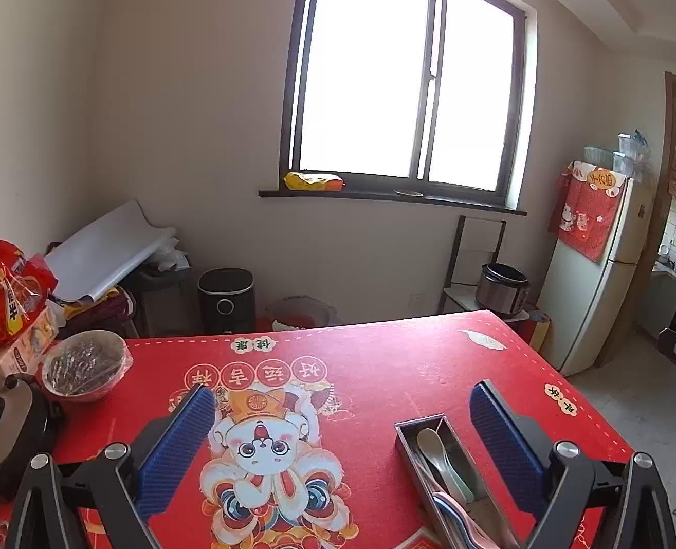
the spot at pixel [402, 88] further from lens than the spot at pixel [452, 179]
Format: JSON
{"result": false}
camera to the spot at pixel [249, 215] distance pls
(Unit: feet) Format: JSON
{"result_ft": 4.2}
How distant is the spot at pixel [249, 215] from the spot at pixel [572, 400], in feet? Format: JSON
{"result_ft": 4.3}
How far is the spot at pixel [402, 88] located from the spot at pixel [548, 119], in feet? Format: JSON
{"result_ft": 3.3}
